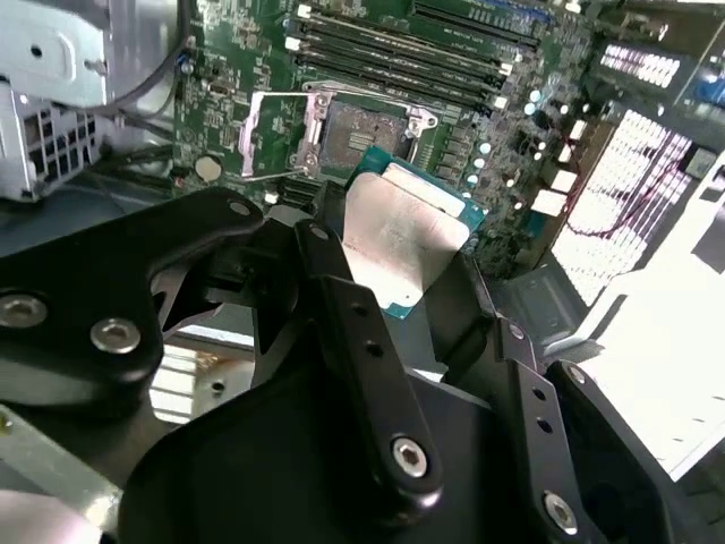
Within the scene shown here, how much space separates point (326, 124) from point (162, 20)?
136 millimetres

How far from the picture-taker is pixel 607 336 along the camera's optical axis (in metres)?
0.27

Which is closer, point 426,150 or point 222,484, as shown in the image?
point 222,484

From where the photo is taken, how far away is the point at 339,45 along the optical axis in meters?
0.31

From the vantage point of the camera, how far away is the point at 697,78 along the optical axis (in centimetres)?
21.7

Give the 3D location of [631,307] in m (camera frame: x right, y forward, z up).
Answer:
(0.158, 0.260, -0.023)

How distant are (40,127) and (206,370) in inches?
11.55

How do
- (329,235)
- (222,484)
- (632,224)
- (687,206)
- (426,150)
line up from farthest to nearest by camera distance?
(426,150) > (632,224) > (687,206) > (329,235) > (222,484)

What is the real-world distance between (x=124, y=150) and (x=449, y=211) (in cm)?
33.0

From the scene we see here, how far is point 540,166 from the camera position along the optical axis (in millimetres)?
351

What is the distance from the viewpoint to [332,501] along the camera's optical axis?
0.06 metres

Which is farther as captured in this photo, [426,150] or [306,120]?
[426,150]

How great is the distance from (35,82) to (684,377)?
0.65m

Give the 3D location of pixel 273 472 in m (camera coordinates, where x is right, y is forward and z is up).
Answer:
(-0.012, 0.062, -0.028)

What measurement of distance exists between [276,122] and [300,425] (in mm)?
308

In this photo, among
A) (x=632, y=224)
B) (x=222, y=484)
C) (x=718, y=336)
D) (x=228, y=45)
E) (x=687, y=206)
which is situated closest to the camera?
(x=222, y=484)

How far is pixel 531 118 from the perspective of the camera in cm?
33.4

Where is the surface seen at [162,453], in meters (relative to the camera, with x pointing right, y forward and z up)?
(-0.026, 0.058, -0.024)

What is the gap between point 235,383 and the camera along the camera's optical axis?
1.524ft

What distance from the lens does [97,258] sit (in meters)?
0.08

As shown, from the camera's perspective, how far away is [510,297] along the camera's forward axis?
0.35 metres

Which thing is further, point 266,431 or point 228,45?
point 228,45

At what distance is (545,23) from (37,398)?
0.35 metres
